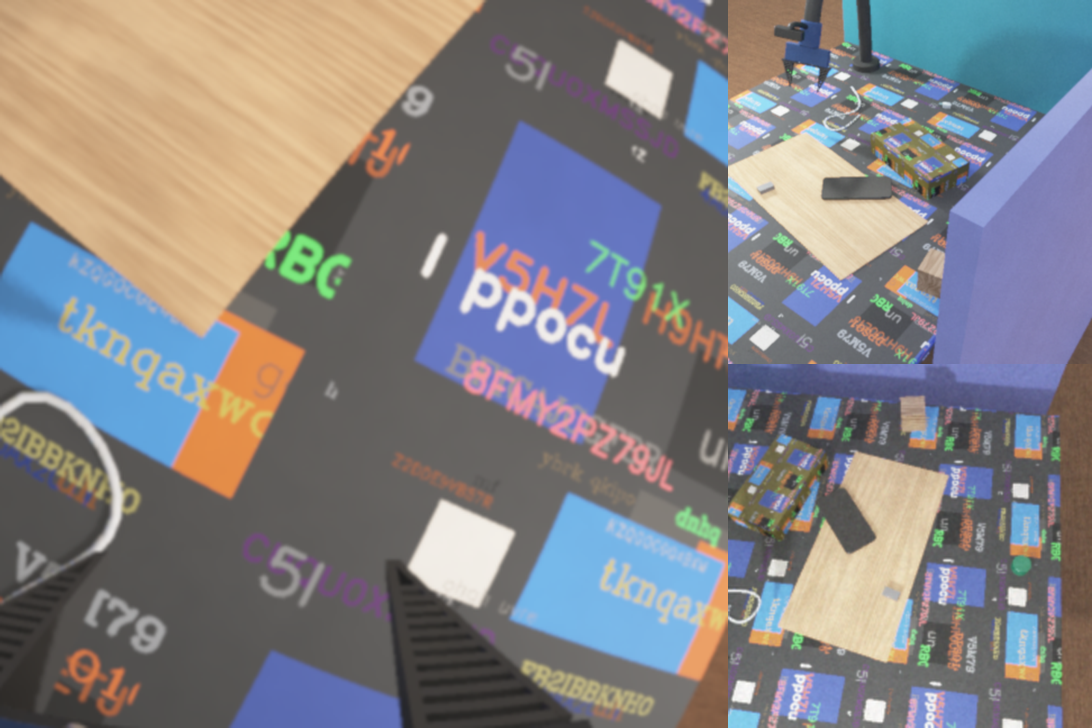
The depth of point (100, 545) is 220 mm.
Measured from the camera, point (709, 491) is 266 mm away.
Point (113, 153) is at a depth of 237 mm.
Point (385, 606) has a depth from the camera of 238 mm.
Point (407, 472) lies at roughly 245 mm from the camera.
